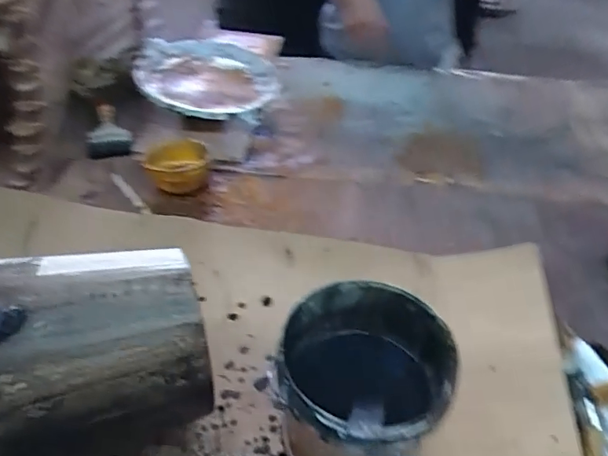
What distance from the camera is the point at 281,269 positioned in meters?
0.807

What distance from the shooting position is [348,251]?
2.761 ft

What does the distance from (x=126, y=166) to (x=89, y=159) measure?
87mm

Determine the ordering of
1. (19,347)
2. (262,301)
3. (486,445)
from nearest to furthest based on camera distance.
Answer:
(19,347)
(486,445)
(262,301)

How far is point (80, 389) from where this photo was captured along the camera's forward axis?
0.447 metres

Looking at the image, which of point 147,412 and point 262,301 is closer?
point 147,412

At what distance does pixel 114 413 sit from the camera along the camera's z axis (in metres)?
0.465

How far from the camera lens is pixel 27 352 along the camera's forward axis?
43.4cm

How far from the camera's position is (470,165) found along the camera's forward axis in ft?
3.605

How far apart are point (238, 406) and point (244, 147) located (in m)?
0.556

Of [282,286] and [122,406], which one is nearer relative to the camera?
[122,406]

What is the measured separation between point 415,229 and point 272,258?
1.085ft

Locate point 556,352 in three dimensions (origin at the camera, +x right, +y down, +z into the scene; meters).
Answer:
(0.309, 0.152, 0.647)

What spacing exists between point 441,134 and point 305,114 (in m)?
0.290

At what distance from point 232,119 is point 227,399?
0.594 meters

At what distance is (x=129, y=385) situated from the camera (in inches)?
18.42

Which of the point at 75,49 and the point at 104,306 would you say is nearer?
the point at 104,306

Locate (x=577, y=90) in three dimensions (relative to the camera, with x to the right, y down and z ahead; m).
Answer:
(0.669, -0.337, 1.292)

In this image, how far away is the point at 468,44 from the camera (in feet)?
6.339

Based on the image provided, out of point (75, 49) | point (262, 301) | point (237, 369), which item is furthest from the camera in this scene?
point (75, 49)

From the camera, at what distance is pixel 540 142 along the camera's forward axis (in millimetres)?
1109

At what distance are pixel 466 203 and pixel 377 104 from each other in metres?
0.403

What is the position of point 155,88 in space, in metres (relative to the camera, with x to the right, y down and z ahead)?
(-0.296, -0.277, 1.053)
